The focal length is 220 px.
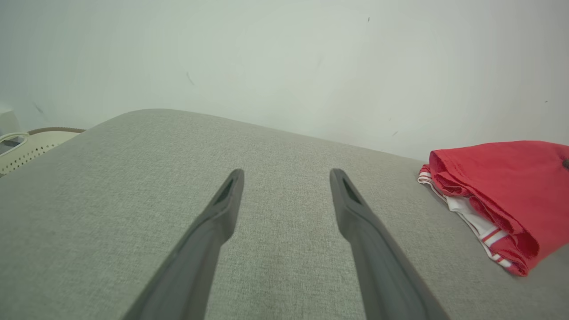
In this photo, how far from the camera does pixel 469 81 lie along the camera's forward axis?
19.54 inches

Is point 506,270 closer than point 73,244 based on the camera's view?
No

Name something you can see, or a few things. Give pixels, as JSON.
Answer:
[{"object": "pale perforated basket", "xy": [31, 142]}]

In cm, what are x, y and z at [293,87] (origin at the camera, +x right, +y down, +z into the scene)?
(2.8, -16.1, 51.8)

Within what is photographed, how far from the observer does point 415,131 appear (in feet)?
1.846

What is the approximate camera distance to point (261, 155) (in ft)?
0.991

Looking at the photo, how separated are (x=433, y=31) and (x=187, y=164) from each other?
56.0 centimetres

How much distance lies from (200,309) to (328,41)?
1.701 feet

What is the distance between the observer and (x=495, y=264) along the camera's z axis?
213 millimetres

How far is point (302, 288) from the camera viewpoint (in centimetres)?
16.0

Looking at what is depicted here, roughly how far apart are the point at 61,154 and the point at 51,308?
0.649 ft

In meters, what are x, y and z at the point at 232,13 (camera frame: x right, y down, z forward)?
(-0.104, -0.301, 0.451)

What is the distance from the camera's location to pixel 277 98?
53.0 centimetres

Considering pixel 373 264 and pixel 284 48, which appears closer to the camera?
pixel 373 264

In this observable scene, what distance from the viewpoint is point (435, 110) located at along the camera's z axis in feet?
1.749

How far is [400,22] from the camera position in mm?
447

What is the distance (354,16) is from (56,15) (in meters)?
0.666

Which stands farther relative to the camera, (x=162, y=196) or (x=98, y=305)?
(x=162, y=196)
